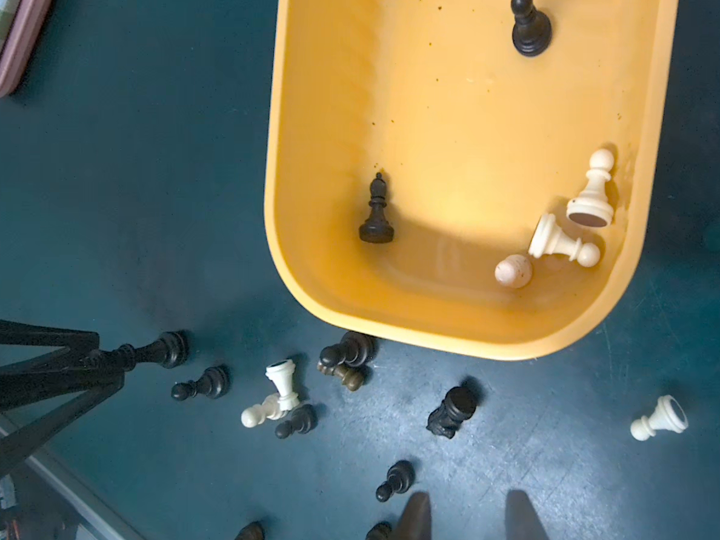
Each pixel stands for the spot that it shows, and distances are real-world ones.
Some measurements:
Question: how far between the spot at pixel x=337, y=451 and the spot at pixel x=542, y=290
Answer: 16.4 cm

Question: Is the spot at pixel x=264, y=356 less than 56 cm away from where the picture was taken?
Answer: yes

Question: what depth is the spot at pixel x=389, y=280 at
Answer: 23.3 cm

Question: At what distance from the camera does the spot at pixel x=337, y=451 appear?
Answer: 26.9 cm

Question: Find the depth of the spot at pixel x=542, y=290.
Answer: 19.3 cm

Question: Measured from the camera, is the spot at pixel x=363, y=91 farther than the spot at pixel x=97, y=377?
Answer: no

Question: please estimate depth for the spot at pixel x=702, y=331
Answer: 15.7 cm

